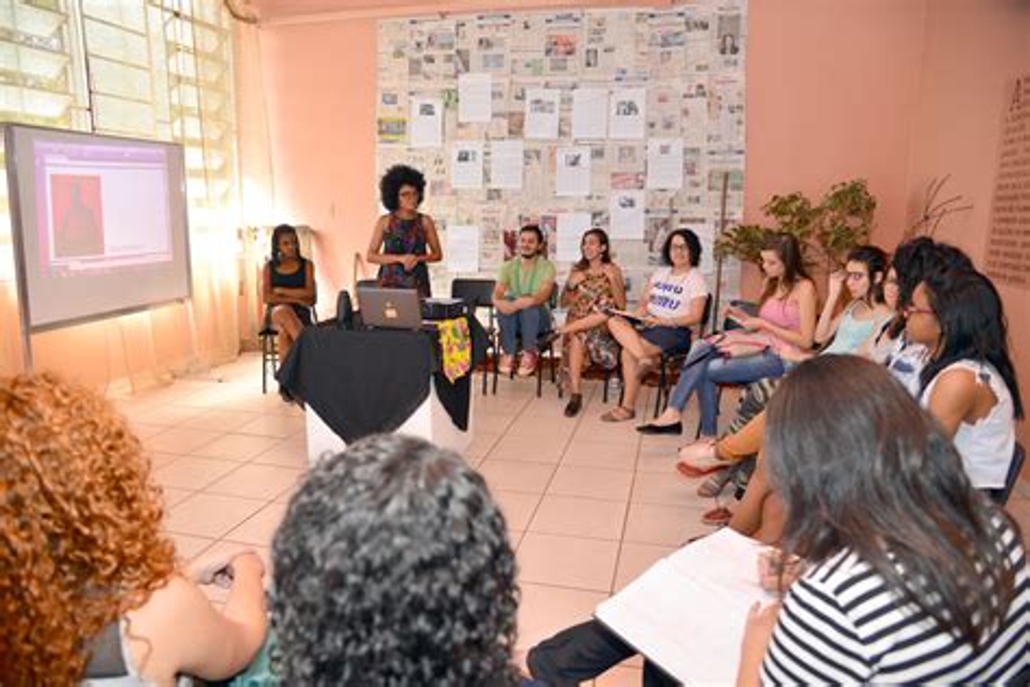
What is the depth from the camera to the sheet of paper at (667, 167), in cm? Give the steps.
Edge pixels: (664, 138), (664, 190)
Real span across the line of sight ≈ 38.7 cm
Span in the image = 190 − 138 = 52 px
Focal length ≈ 740 px
Depth = focal length × real span ÷ span in the image = 740 × 38.7 ÷ 52 = 550.7 cm
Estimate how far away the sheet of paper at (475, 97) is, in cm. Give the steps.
Edge pixels: (474, 73), (474, 122)
Real span across the line of sight ≈ 39.1 cm
Span in the image = 122 − 73 = 49 px
Depth = focal length × real span ÷ span in the image = 740 × 39.1 ÷ 49 = 590.5 cm
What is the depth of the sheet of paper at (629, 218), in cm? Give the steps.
Edge pixels: (627, 190), (627, 240)
Real span across the line of sight ≈ 37.9 cm
Span in the image = 240 − 190 = 50 px
Depth = focal length × real span ÷ span in the image = 740 × 37.9 ÷ 50 = 560.9 cm
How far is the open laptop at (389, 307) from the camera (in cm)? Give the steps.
Edge pixels: (358, 305), (421, 310)
Real span across the line of sight ≈ 31.2 cm
Span in the image = √((421 − 358)² + (310 − 305)²) = 63 px
Depth = focal length × real span ÷ span in the image = 740 × 31.2 ÷ 63 = 366.5 cm
